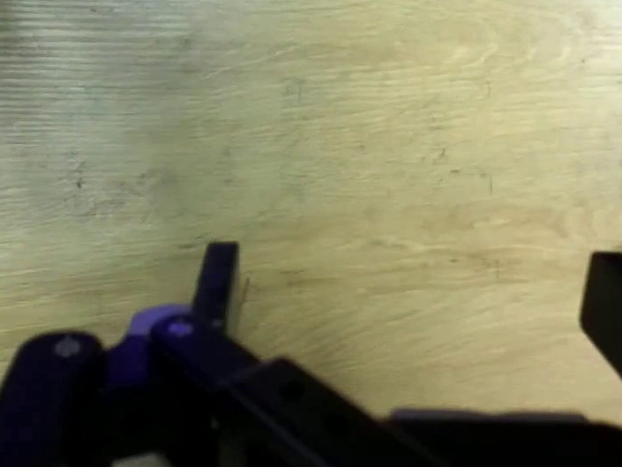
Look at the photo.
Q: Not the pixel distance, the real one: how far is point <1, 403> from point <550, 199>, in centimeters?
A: 43 centimeters
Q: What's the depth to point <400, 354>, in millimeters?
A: 441 millimeters
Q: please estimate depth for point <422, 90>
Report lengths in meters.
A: 0.43 meters
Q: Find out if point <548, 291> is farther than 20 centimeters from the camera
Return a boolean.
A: true
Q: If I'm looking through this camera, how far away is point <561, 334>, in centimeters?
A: 48 centimeters
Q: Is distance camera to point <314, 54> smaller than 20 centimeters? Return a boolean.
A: false
